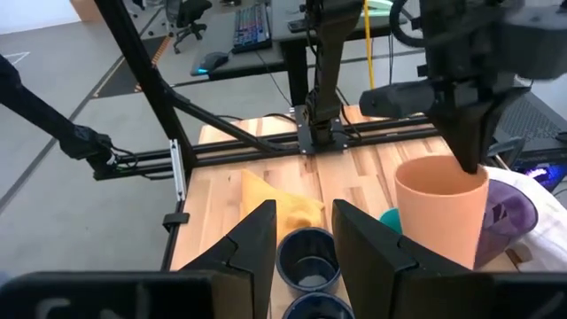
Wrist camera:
The cup at pixel (440, 217) is how far from the camera in meters?
0.26
depth from camera for the surface at (298, 283)
Answer in meters.
0.50
How far does the mugs at pixel (308, 255) sit from the cup at pixel (440, 217) in meters?
0.29
camera to the surface at (252, 102) longer than camera to the mugs at pixel (308, 255)? Return a boolean.
True
